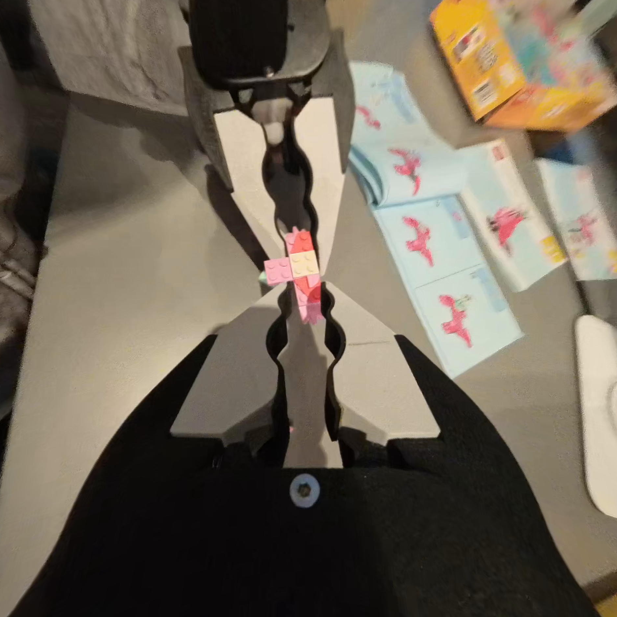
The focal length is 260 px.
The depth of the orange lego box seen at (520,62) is 34 centimeters.
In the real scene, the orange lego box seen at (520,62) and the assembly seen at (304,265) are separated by 44 centimeters, point to point.
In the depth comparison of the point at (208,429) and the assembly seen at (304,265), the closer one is the point at (208,429).
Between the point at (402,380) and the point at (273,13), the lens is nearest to the point at (402,380).
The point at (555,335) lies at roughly 33 centimeters from the camera.
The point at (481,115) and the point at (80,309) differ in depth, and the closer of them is the point at (80,309).
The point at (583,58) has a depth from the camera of 41 centimeters.
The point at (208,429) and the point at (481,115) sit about 50 centimeters from each other.
